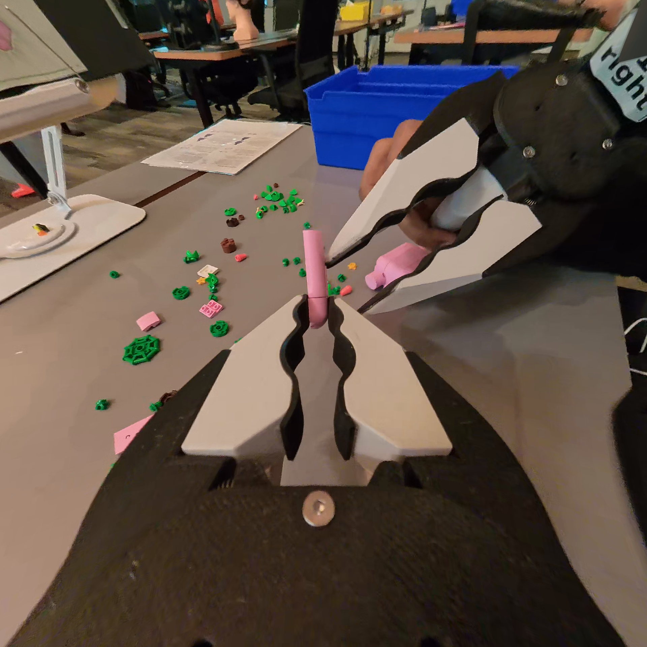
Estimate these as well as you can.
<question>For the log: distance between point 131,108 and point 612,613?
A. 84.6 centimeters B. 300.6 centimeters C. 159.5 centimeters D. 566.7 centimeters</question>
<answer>D. 566.7 centimeters</answer>
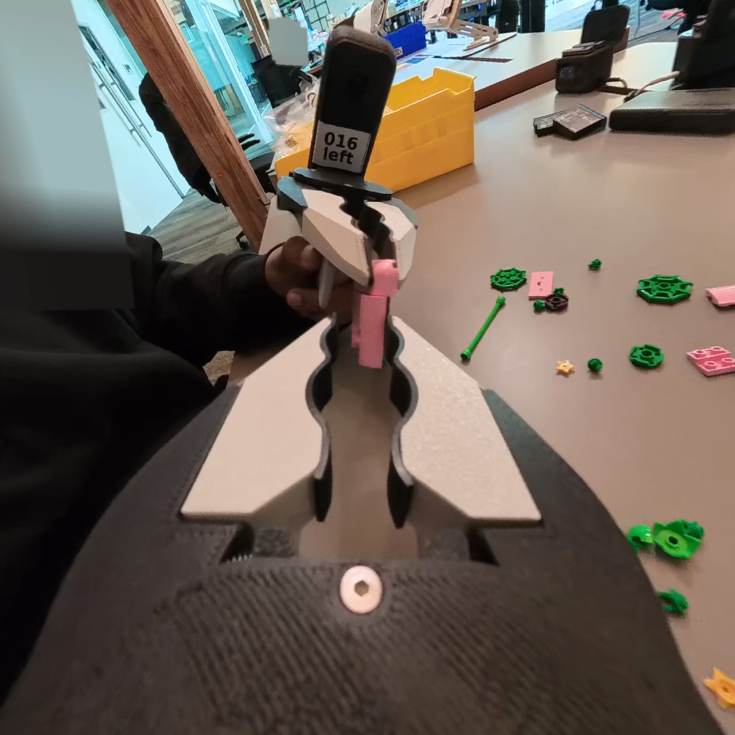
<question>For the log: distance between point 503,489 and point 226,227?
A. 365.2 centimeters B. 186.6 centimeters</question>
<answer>A. 365.2 centimeters</answer>
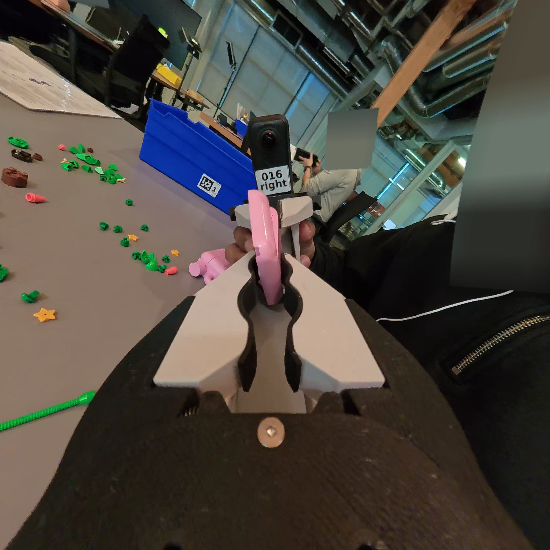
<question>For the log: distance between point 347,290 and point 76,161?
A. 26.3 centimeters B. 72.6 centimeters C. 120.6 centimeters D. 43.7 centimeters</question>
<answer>D. 43.7 centimeters</answer>
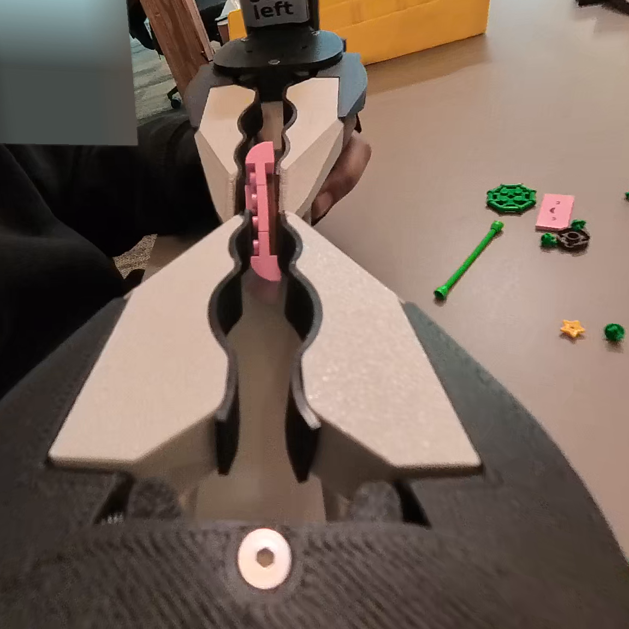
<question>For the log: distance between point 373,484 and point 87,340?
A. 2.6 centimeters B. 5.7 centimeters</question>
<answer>B. 5.7 centimeters</answer>
